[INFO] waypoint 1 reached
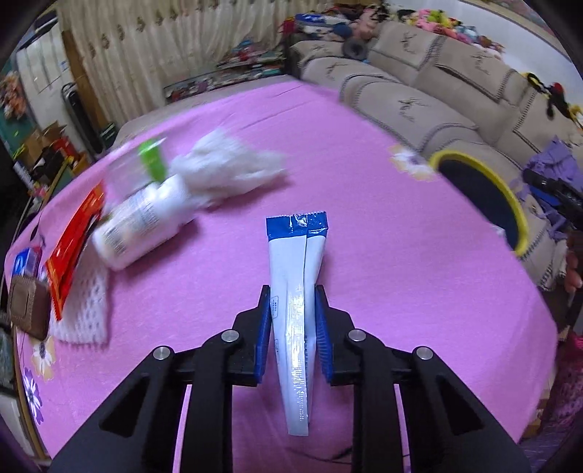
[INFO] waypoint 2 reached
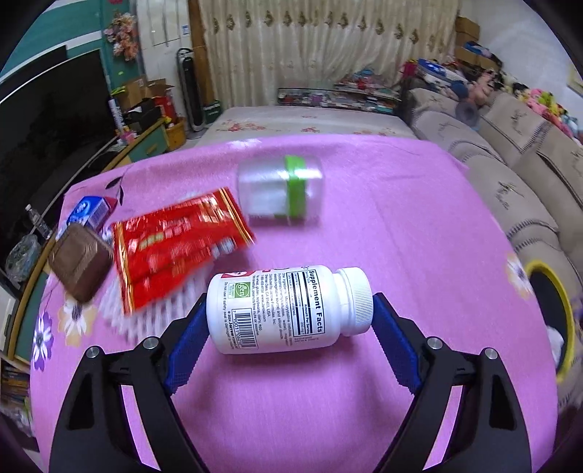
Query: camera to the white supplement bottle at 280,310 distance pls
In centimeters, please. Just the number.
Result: 9.7
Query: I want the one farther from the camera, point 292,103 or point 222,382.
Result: point 292,103
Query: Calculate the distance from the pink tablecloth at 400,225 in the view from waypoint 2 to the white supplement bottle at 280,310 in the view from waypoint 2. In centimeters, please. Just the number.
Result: 15.2
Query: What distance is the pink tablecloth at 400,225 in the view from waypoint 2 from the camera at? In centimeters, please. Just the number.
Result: 19.3
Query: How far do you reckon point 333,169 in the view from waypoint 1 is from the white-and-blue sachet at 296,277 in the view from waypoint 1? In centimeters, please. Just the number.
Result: 13.6
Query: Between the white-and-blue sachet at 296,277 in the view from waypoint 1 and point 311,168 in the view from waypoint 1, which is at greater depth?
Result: point 311,168 in the view from waypoint 1
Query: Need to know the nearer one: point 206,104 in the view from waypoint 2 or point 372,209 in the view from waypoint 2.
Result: point 372,209 in the view from waypoint 2
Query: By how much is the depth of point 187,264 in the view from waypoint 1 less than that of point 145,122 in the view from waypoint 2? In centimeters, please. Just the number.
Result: 120.5
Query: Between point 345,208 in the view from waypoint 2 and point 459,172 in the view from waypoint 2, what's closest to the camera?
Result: point 345,208 in the view from waypoint 2
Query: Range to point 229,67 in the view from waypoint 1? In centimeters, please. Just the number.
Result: 174.7
